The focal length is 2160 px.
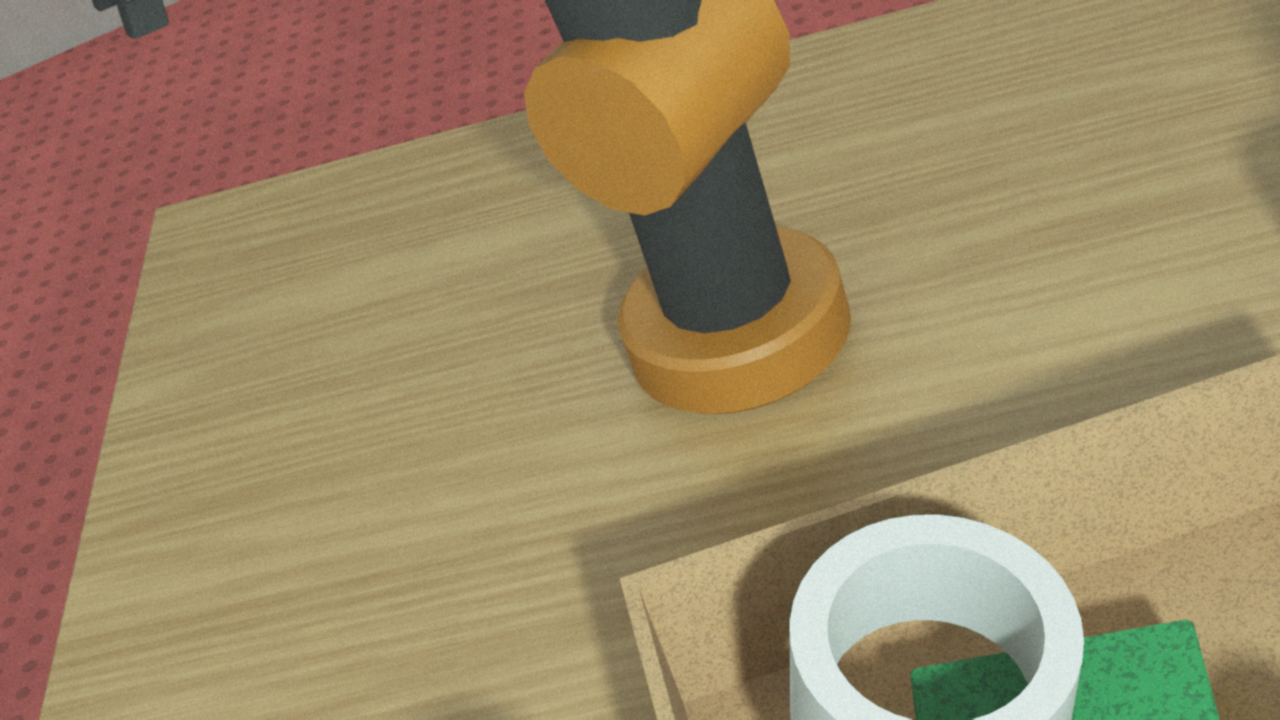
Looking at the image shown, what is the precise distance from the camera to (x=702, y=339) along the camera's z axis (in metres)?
1.041

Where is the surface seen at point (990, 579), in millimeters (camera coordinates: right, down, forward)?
(128, 80, 788)

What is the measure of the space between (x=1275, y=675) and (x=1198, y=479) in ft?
0.299

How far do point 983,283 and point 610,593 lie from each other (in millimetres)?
252

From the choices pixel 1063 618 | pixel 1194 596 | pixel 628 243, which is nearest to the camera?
pixel 1063 618

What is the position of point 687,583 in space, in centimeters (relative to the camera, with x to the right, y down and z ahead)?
(1.9, 8.9, 86.6)

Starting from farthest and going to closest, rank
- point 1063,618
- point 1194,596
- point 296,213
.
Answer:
1. point 296,213
2. point 1194,596
3. point 1063,618

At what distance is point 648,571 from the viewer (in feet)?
2.838

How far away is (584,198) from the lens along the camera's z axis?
1229mm

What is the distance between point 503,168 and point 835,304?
30.3 cm

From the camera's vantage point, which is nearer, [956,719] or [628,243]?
[956,719]

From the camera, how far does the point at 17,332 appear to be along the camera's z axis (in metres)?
2.864

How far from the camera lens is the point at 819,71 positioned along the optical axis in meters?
1.265

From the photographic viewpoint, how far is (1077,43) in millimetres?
1214

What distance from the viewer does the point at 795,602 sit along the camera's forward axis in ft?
2.529

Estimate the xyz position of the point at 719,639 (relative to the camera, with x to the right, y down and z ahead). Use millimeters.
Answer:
(33, 115, 887)

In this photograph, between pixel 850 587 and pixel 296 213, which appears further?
pixel 296 213

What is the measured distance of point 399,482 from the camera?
1.077m

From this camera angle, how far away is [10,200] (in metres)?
3.151

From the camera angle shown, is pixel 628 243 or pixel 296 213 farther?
pixel 296 213

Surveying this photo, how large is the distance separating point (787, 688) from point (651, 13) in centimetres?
29.6

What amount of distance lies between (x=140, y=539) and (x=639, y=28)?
1.245 feet

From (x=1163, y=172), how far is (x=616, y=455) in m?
0.317
